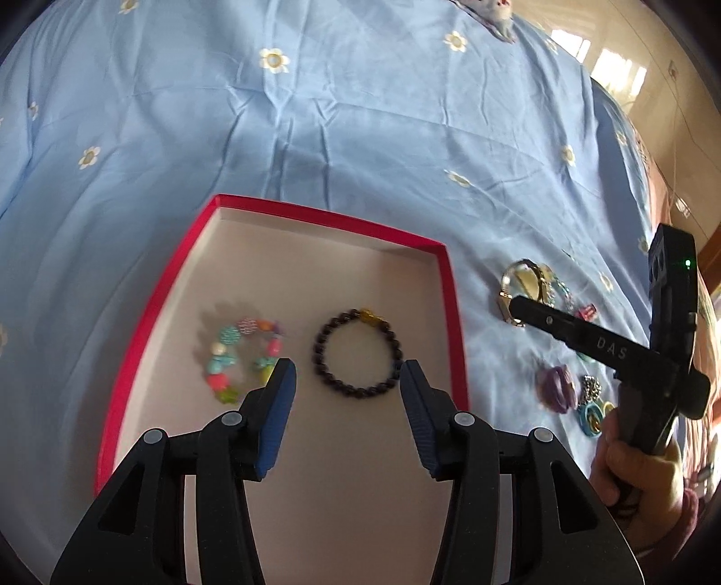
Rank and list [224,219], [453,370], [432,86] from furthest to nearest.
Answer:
[432,86] → [224,219] → [453,370]

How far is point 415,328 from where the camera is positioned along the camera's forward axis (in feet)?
0.697

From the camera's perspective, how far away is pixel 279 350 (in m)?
0.171

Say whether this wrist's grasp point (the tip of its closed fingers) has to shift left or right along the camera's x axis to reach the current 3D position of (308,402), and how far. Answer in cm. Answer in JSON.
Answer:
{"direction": "left", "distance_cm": 2.5}

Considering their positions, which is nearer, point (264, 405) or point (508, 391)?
point (264, 405)

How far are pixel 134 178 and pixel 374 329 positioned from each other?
1.145 feet

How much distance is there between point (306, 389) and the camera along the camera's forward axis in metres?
0.168

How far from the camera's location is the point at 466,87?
1.157 feet

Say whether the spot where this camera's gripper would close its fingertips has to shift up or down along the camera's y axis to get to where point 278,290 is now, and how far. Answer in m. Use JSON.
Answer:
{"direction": "up", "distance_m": 0.039}

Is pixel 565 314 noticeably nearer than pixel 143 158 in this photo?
Yes

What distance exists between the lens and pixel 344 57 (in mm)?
309

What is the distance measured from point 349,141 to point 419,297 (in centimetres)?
25.4

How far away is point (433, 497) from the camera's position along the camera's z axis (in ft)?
0.455

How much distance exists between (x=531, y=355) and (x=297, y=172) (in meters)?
0.323

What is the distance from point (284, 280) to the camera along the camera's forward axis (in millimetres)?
210

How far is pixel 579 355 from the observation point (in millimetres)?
230

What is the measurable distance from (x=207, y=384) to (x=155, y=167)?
0.307 meters

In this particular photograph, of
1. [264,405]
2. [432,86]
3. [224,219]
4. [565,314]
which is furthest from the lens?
[432,86]

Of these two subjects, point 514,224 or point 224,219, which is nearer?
point 224,219

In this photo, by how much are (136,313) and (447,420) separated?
200 millimetres

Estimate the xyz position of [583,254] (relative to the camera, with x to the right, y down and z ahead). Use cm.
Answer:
(42.2, -7.5, 36.2)

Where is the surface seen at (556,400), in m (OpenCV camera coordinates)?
(0.193, 0.097, 0.190)

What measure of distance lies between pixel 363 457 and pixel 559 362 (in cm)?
22.3

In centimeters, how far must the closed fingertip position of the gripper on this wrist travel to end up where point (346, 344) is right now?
6.1

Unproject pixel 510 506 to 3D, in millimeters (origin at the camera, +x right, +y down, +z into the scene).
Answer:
(116, 150, 130)

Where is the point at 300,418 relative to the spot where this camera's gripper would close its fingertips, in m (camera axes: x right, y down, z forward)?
(-0.029, 0.040, 0.027)

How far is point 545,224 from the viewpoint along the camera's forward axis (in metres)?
0.365
